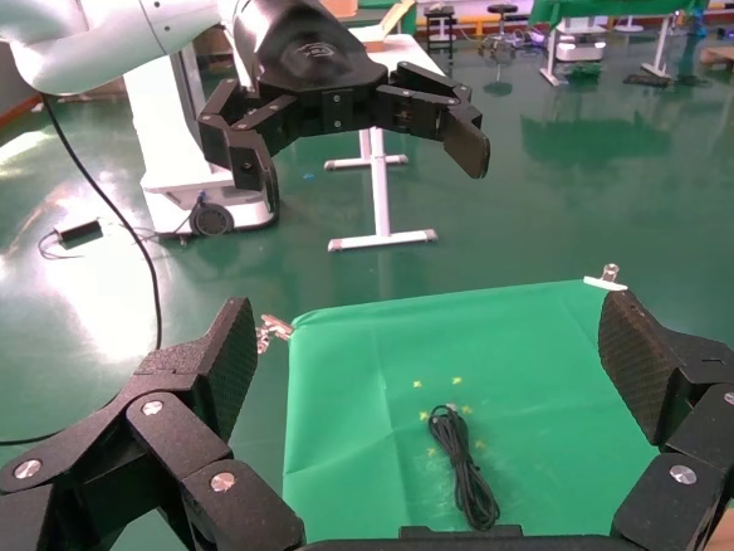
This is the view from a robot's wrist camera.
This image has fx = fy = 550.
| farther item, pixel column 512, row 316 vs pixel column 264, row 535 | Pixel column 512, row 316. |
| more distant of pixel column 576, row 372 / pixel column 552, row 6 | Pixel column 552, row 6. |
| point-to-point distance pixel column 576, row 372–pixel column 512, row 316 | 15cm. |
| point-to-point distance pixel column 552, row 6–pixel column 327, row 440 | 331cm. |
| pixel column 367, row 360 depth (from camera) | 82cm. |
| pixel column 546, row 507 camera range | 61cm. |
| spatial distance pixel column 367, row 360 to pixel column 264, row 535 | 75cm. |
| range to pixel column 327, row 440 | 70cm. |
